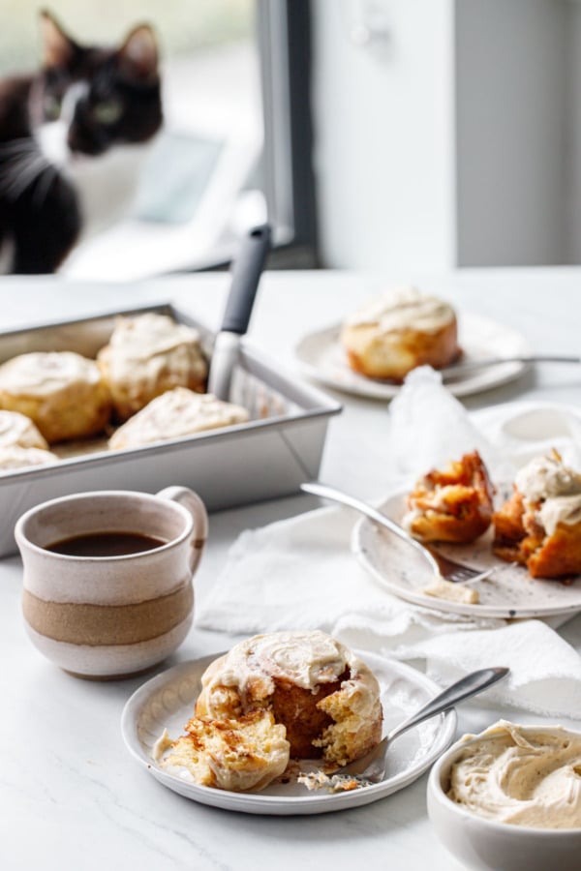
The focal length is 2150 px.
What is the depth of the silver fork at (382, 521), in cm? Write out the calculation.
Edges: (301, 488), (485, 579)
Real size ≈ 11.9 cm
Size in the image = √((485 − 301)² + (579 − 488)²) = 205 px
Distance = focal length × real size ÷ size in the image = 2150 × 11.9 ÷ 205 = 124.8 cm
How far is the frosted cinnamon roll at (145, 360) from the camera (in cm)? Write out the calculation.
Edges: (101, 375), (200, 338)
Real size ≈ 7.2 cm
Size in the image = √((200 − 101)² + (375 − 338)²) = 106 px
Distance = focal length × real size ÷ size in the image = 2150 × 7.2 ÷ 106 = 146.0 cm
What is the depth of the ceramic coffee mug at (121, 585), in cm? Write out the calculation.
Edges: (14, 535), (208, 535)
Real size ≈ 10.1 cm
Size in the image = 208 − 14 = 194 px
Distance = focal length × real size ÷ size in the image = 2150 × 10.1 ÷ 194 = 111.9 cm
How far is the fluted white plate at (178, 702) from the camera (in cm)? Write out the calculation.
Edges: (122, 737), (457, 724)
Real size ≈ 16.6 cm
Size in the image = √((457 − 122)² + (737 − 724)²) = 335 px
Distance = focal length × real size ÷ size in the image = 2150 × 16.6 ÷ 335 = 106.5 cm
